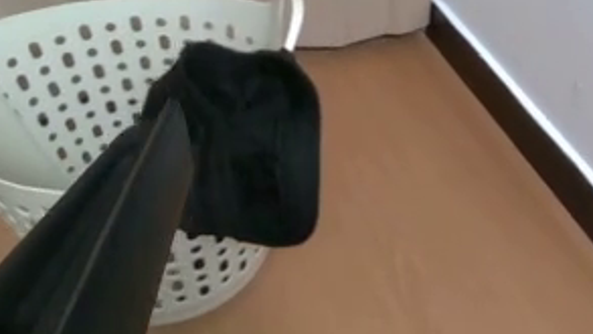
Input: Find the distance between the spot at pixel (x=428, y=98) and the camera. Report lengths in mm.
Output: Somewhere near 1255 millimetres.
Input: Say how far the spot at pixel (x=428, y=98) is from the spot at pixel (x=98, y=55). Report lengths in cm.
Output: Around 60.1 centimetres.
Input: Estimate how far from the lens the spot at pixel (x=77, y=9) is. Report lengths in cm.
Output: About 92.9 centimetres from the camera.
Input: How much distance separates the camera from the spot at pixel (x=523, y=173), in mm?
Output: Approximately 1102 millimetres.
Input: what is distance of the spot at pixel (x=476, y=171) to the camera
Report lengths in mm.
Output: The spot at pixel (x=476, y=171) sits about 1109 millimetres away.
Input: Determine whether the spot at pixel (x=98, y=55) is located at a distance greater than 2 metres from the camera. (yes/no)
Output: No.
